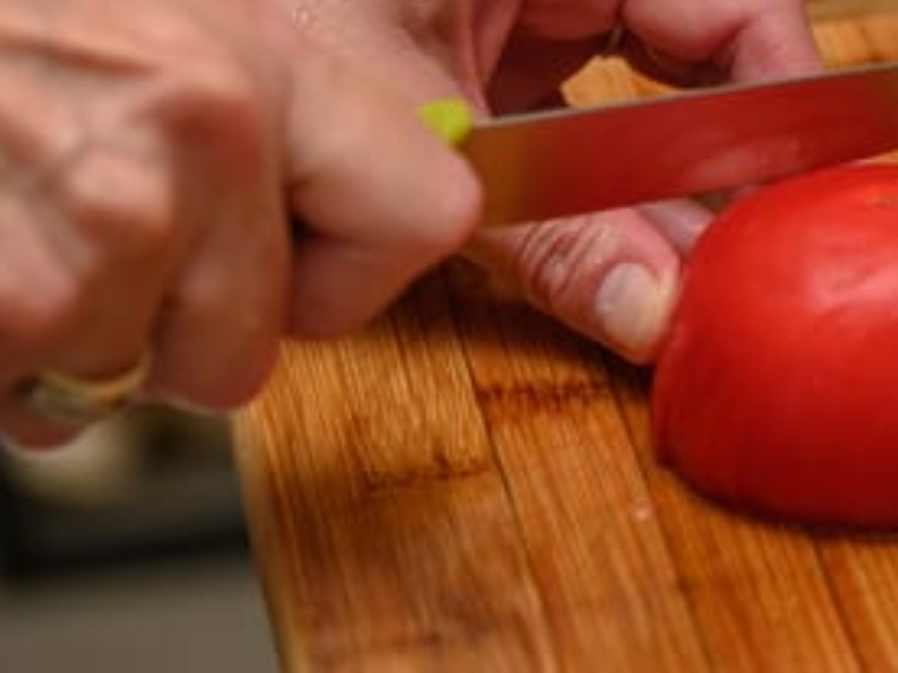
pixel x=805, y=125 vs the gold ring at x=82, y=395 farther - pixel x=805, y=125
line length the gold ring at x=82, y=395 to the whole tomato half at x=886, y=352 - 0.143m
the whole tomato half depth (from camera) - 0.737m
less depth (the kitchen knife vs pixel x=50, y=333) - pixel x=50, y=333
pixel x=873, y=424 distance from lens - 0.738m
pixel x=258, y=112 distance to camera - 0.649m
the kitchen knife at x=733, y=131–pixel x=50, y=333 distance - 0.161m
